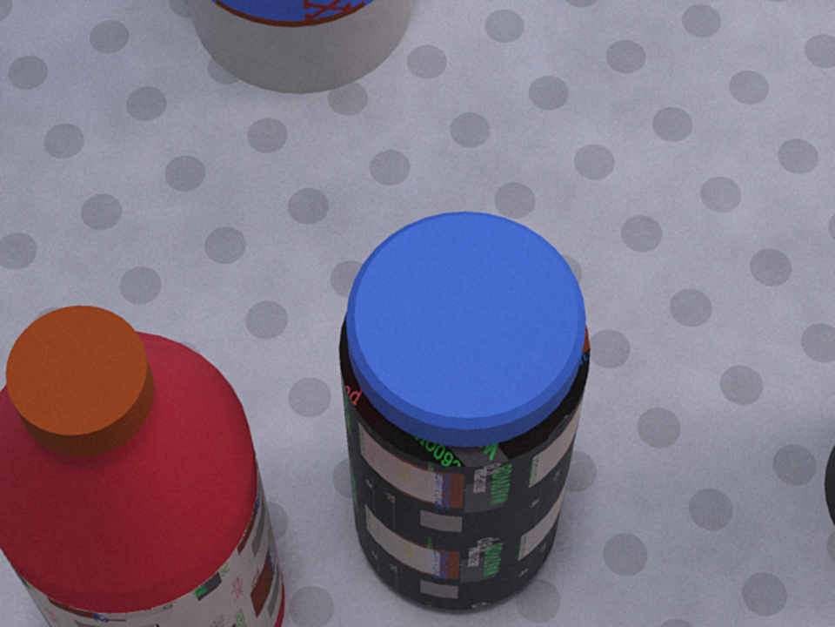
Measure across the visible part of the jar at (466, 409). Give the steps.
Actual span ≈ 6.0 cm
Edges: (345, 421), (583, 399)
Apparent span = √((583 − 345)² + (421 − 399)²) = 239 px
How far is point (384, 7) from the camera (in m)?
0.62
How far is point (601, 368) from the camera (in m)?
0.60
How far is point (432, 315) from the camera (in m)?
0.45
